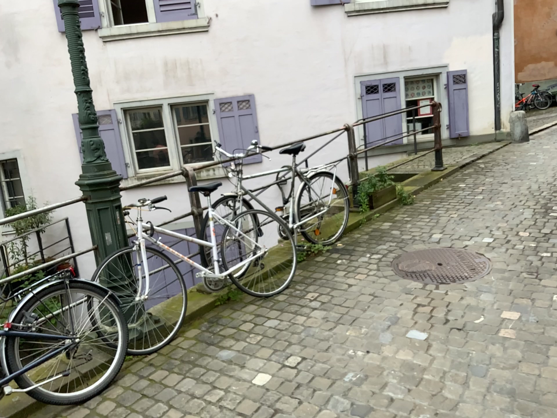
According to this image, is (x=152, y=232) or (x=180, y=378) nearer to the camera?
(x=180, y=378)

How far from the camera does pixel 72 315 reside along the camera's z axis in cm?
257

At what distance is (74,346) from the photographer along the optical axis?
8.21 feet

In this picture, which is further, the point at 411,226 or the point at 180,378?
the point at 411,226

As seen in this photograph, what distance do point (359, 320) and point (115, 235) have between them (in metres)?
1.60

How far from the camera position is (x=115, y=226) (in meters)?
2.88

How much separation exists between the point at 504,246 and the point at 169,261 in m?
2.57

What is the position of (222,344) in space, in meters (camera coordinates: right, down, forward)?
(-0.32, 0.83, 2.87)

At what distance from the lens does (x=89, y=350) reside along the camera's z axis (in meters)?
2.81

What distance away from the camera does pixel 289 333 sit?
9.47 feet

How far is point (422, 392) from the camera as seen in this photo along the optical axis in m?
2.18

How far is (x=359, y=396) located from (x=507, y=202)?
3307 millimetres

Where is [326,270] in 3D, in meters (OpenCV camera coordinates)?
(0.43, 0.49, 3.78)

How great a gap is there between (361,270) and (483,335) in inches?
47.9

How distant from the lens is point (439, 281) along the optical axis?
3273 millimetres

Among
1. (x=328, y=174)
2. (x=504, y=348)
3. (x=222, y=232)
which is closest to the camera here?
(x=504, y=348)

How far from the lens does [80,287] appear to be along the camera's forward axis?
2.63 meters

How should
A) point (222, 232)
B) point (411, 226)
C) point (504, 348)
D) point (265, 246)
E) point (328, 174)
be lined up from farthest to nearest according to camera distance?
point (411, 226) > point (328, 174) > point (265, 246) > point (222, 232) > point (504, 348)

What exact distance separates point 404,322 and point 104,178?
2020 mm

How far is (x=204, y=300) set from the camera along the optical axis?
3.44 meters

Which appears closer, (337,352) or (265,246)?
(337,352)

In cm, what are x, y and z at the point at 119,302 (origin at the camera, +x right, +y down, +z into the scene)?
(-91, 55, 277)

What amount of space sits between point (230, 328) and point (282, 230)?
4.07 ft
